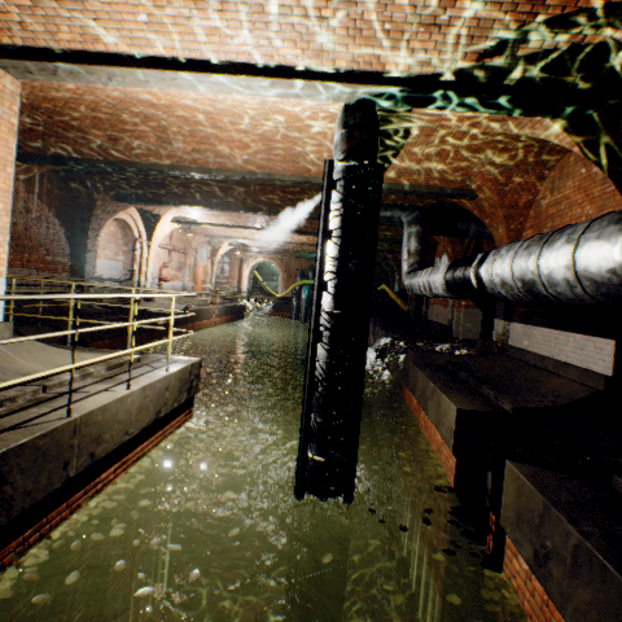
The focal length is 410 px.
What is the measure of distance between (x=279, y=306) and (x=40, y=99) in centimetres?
3062

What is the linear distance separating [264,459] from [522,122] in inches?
567

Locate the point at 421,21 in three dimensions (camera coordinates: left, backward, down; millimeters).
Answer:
(-1214, -4365, -3161)

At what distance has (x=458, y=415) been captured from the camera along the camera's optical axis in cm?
618

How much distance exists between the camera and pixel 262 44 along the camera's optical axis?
4971 mm

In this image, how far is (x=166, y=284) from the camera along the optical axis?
23.9m

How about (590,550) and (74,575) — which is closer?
(590,550)

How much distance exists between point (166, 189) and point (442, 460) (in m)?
12.6

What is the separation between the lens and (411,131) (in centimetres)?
770

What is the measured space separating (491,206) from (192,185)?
9585 millimetres

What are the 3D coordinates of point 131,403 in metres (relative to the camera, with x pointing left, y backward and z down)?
(2.45, -5.86, 1.26)

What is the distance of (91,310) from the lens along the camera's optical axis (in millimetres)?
15361

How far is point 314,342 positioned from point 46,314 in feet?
36.1

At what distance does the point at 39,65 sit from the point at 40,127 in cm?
464

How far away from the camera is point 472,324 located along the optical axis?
14.4 m

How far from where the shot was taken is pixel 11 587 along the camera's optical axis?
379cm

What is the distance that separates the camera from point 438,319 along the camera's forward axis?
58.2ft

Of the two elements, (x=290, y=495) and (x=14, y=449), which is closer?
(x=14, y=449)

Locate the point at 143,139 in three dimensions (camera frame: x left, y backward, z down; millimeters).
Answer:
(3808, -9515, -3941)

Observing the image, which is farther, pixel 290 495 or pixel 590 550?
pixel 290 495

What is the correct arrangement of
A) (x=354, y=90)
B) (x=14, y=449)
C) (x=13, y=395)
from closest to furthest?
(x=14, y=449)
(x=13, y=395)
(x=354, y=90)

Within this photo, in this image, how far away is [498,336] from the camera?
34.0 ft

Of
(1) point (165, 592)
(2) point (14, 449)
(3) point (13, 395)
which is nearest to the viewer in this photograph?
(2) point (14, 449)
